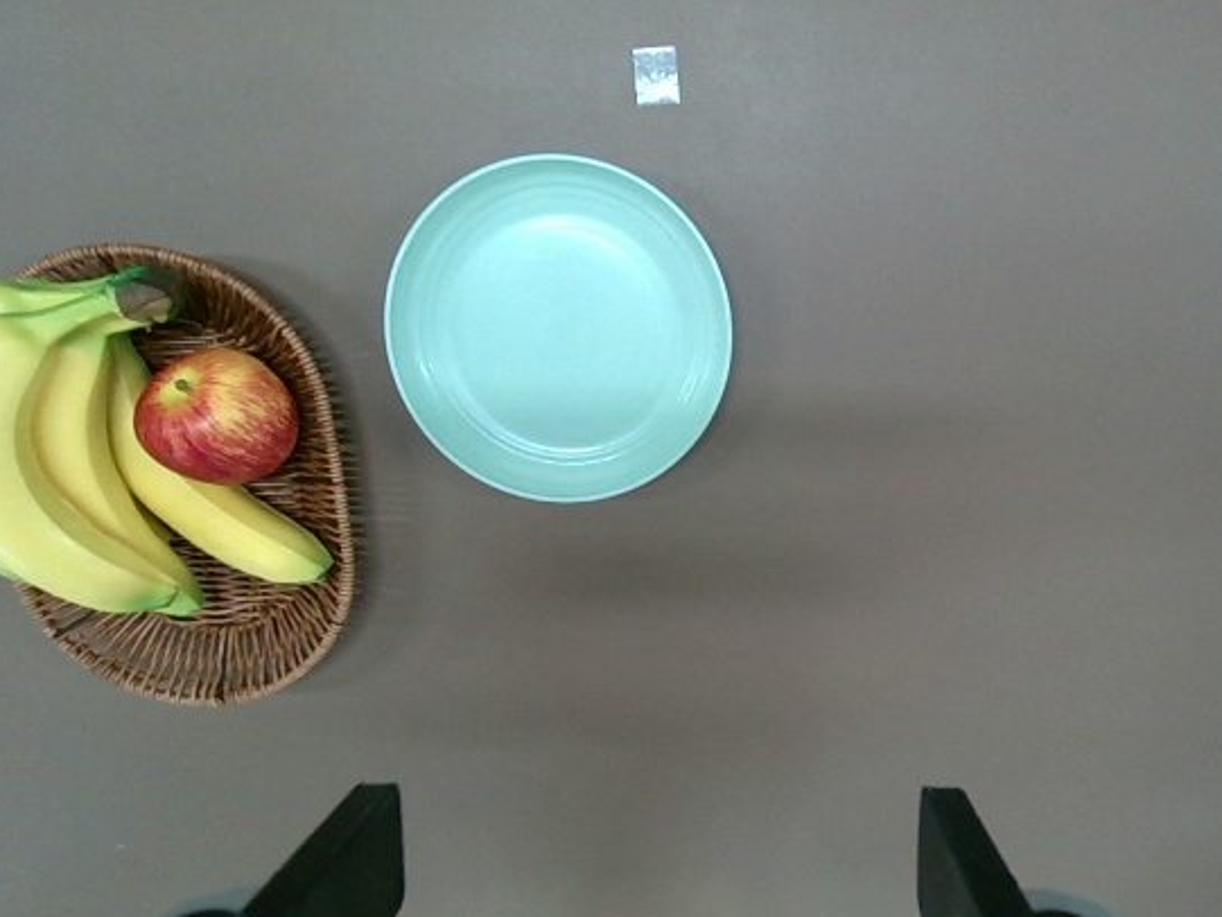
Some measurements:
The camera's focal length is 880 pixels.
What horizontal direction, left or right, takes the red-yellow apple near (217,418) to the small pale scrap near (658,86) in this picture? right
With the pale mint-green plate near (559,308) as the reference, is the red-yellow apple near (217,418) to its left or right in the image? left
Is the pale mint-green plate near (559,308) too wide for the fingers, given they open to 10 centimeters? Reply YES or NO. YES
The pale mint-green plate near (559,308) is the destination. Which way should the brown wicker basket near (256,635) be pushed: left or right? right
